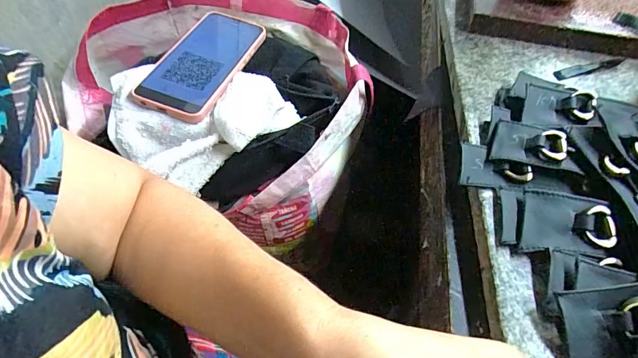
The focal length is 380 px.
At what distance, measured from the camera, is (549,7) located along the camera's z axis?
1.205ft

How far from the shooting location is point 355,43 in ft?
2.782

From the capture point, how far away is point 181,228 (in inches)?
9.92

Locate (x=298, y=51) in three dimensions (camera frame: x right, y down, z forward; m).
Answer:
(-0.023, -0.147, 0.437)

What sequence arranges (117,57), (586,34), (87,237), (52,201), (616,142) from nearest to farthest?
1. (52,201)
2. (87,237)
3. (616,142)
4. (586,34)
5. (117,57)

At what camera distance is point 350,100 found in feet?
1.304

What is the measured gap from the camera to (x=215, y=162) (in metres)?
0.374

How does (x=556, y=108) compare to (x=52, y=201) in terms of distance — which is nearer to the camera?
(x=52, y=201)

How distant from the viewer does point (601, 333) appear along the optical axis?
0.666 ft

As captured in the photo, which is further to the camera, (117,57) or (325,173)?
(117,57)

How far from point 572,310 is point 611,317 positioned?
0.062 ft

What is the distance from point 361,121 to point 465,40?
147mm

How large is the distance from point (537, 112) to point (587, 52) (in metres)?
0.131

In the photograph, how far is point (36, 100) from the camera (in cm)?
18.9

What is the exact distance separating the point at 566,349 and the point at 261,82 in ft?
1.129

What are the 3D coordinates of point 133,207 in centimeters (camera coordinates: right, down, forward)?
(-12.8, 2.0, 26.3)

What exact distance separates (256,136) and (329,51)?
19.7cm

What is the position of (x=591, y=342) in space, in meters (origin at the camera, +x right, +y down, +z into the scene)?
(0.145, 0.087, 0.203)

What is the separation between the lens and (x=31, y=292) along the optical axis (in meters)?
0.187

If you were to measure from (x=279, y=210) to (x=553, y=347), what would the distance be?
0.872 feet

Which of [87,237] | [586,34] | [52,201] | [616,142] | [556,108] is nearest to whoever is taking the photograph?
[52,201]

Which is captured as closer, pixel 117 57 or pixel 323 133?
pixel 323 133

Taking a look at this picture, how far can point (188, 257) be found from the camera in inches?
9.47
